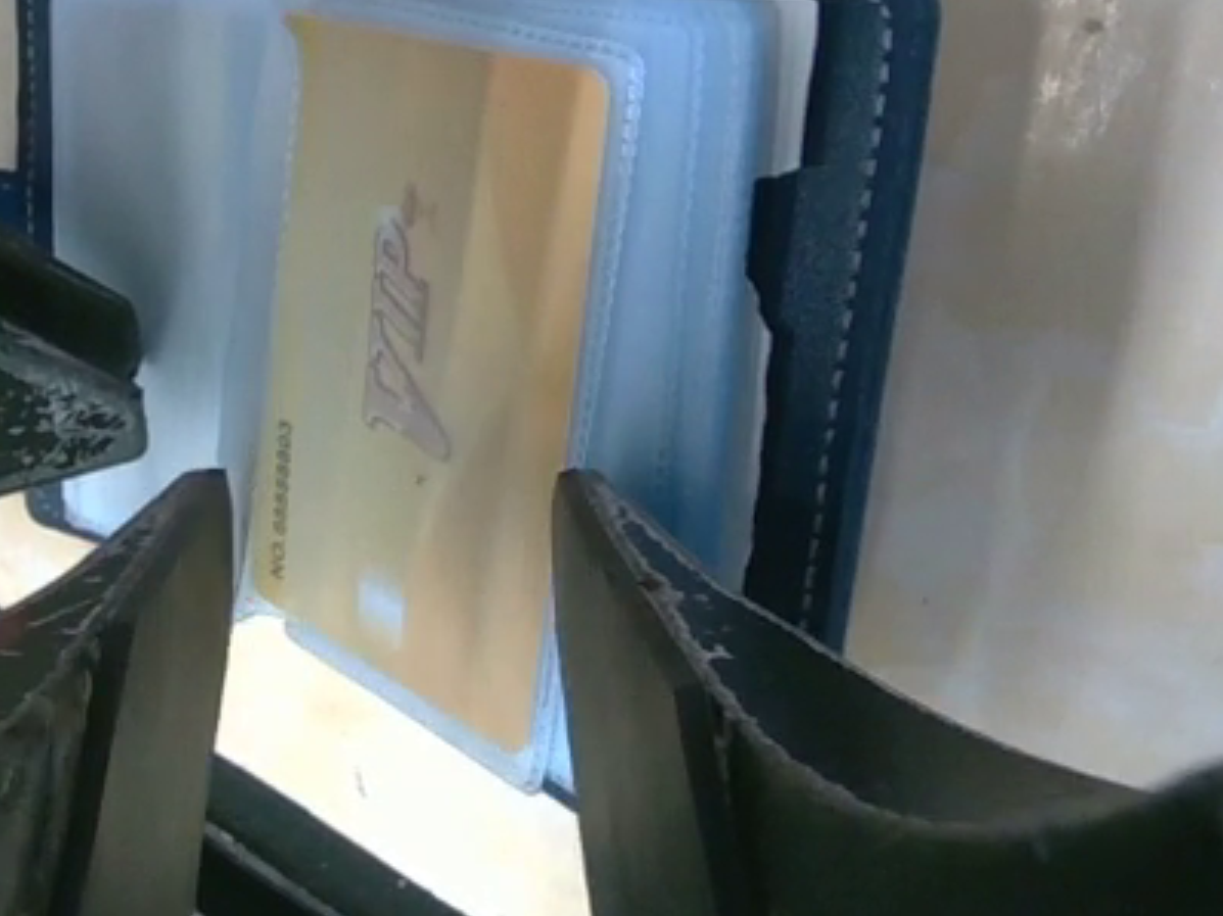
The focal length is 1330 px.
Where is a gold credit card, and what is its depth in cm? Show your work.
Pixel: (430, 301)
Opposite edges: (376, 666), (451, 45)
Apparent size = √((451 - 376)² + (666 - 45)²) = 626 px
Actual size ≈ 8.4 cm
Depth = focal length × actual size / apparent size = 1330 × 8.4 / 626 = 17.8 cm
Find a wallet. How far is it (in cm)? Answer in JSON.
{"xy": [755, 59], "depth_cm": 13.5}
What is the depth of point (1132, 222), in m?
0.137
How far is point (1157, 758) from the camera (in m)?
0.145
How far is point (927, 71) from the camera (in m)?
0.145
